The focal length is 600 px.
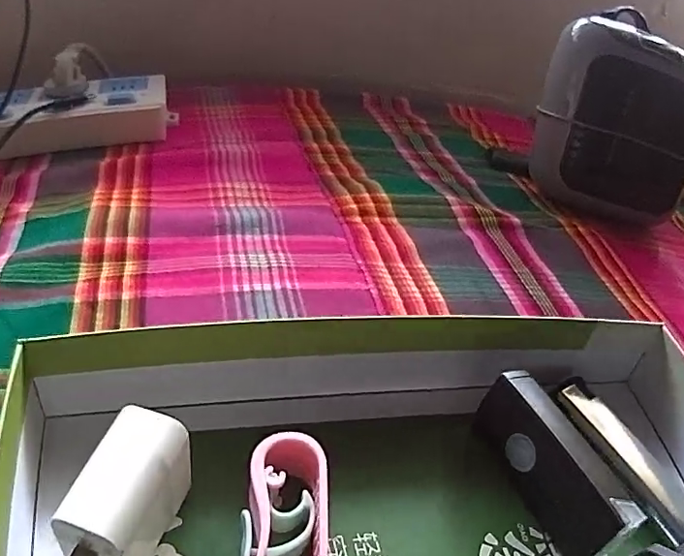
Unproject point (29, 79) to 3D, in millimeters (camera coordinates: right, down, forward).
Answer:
(-263, -192, 459)

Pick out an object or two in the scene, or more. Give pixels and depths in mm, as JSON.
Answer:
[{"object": "grey heater", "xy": [624, 118], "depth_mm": 347}, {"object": "black stapler", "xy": [556, 481], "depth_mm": 169}, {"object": "shallow box", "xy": [333, 346], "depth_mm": 192}, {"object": "plaid cloth", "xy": [265, 215], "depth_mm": 299}, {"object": "pink clip", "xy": [290, 510], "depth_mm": 159}, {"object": "metal stapler", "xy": [624, 457], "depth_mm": 192}]

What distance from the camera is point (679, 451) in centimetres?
20.7

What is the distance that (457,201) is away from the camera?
34.6 centimetres

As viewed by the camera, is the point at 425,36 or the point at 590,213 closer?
the point at 590,213

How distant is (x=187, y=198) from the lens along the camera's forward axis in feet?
1.023

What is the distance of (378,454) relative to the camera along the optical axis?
188 millimetres

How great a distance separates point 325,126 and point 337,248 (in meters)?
0.168

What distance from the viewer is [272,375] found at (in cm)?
19.0

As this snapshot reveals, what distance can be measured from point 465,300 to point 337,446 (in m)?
0.111

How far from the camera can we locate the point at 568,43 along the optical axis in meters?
0.342

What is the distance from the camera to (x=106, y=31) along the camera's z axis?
45.6 cm

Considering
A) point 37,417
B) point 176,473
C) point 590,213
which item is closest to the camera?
point 176,473

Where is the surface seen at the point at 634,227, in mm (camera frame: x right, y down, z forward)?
(206, -47, 393)

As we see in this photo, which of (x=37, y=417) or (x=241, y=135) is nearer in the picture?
(x=37, y=417)

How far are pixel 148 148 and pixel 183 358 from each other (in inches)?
8.77

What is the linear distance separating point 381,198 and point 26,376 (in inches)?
8.68

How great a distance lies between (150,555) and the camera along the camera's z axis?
139 mm
